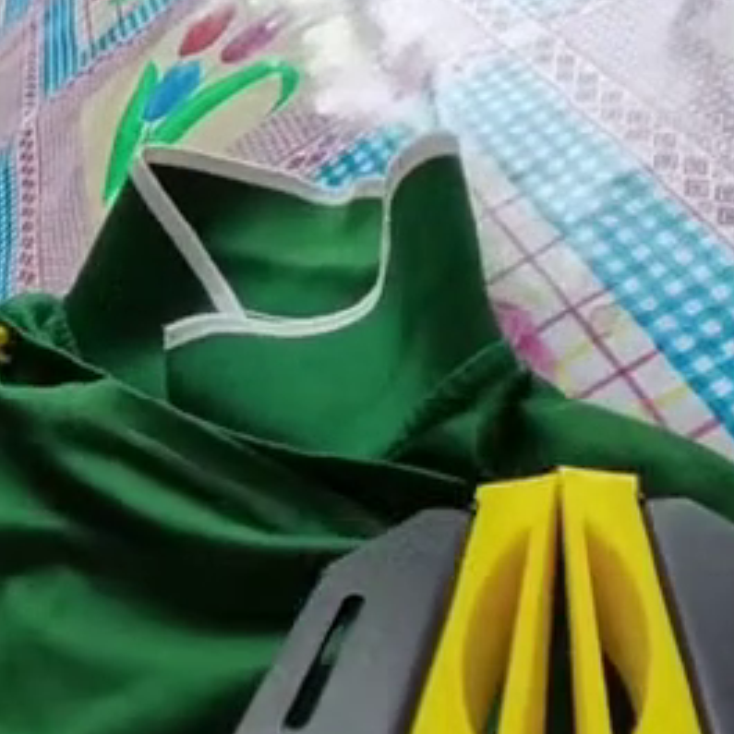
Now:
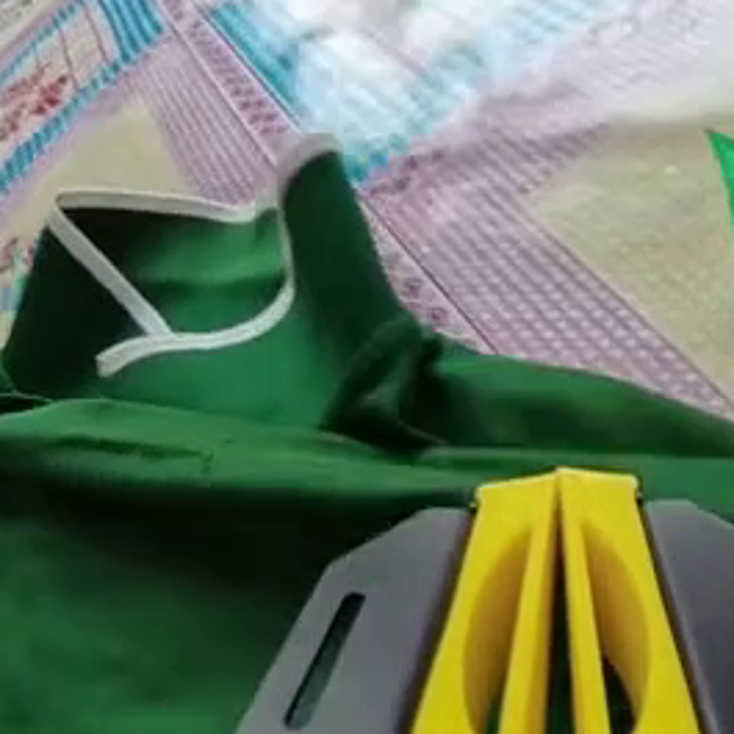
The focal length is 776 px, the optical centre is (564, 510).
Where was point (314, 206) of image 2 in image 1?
moved
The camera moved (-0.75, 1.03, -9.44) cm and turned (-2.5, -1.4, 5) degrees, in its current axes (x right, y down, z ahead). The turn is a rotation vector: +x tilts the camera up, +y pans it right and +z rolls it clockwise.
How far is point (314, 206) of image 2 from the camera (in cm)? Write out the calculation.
Same point in image 1: it moved, so can't triangulate
Estimated depth: about 30.4 cm
